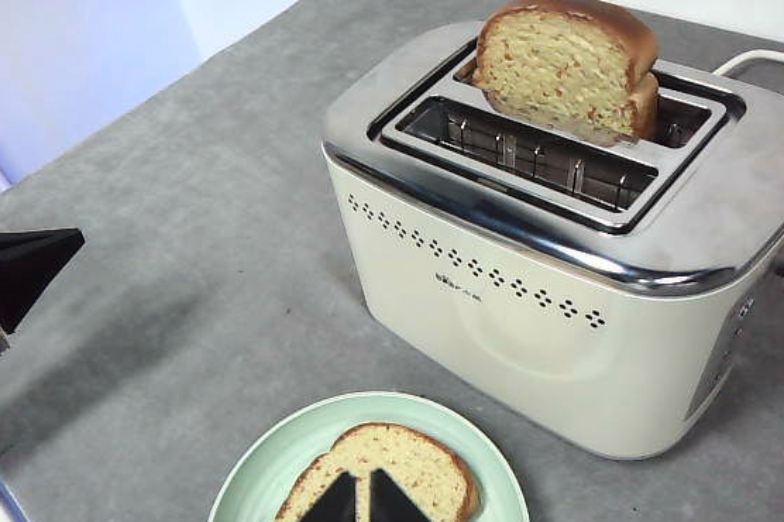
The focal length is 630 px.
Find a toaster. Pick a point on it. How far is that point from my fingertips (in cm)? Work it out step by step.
Where the fingertips would meet: at (364, 489), depth ≈ 12.3 cm
Toaster: at (518, 298), depth ≈ 33.0 cm
Ahead = object depth − fingertip depth = 33.0 − 12.3 = 20.7 cm
Right of the fingertips ≈ 8.1 cm
Down from the fingertips ≈ -5.0 cm
Total distance = √(ahead² + right² + down²) = √(20.7² + 8.1² + (-5.0)²) = 22.8 cm
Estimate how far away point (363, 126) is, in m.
0.37
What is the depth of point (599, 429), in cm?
37.3
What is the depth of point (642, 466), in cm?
40.5
